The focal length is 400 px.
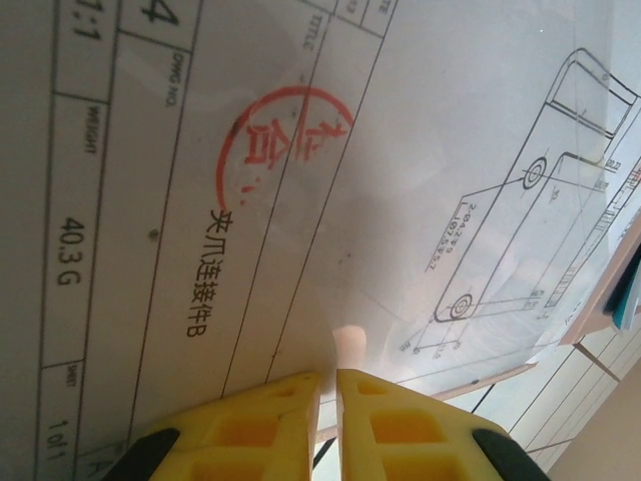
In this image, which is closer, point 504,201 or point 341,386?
point 341,386

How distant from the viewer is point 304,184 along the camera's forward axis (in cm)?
6.9

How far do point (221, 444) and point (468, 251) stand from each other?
0.076m

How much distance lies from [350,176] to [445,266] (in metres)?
0.045

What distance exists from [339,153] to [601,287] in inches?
7.18

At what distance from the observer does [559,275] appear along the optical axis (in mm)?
145

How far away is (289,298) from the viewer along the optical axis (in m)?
0.078

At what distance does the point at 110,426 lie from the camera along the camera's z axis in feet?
0.215

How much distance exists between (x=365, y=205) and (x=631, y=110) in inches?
3.85

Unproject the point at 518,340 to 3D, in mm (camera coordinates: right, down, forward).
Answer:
(78, 38, 155)

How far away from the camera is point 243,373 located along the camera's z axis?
0.261 ft

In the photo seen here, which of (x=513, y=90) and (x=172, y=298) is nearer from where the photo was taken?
(x=172, y=298)

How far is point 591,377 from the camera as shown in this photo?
0.350 metres

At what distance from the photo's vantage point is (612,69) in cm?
10.3

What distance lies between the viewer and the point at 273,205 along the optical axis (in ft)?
0.221

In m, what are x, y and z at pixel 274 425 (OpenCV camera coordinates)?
(-0.008, 0.032, 0.068)

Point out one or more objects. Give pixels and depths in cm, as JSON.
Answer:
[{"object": "printed white sheet", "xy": [300, 200], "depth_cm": 7.0}]

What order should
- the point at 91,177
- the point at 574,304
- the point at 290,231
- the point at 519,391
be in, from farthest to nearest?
the point at 519,391 > the point at 574,304 > the point at 290,231 > the point at 91,177
